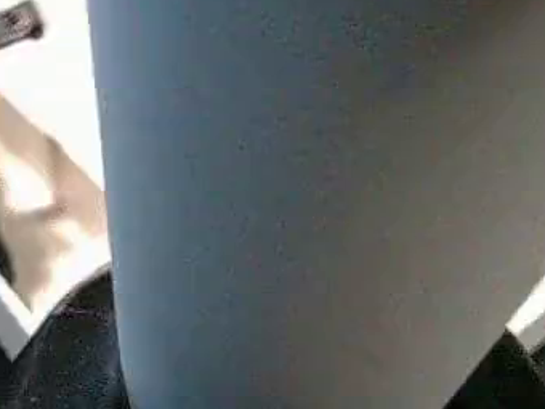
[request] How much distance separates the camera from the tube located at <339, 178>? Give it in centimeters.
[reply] The tube located at <339, 178> sits about 4.9 centimeters away.
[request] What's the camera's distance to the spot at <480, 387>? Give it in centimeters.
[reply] 7.8 centimeters, roughly.
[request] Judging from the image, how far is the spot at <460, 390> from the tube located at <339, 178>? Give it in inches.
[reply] Somewhere around 1.7 inches.
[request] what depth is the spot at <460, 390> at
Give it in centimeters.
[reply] It's 7.8 centimeters away.
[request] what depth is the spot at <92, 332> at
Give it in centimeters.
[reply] That's 8.1 centimeters.
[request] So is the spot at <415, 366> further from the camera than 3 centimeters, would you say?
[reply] yes
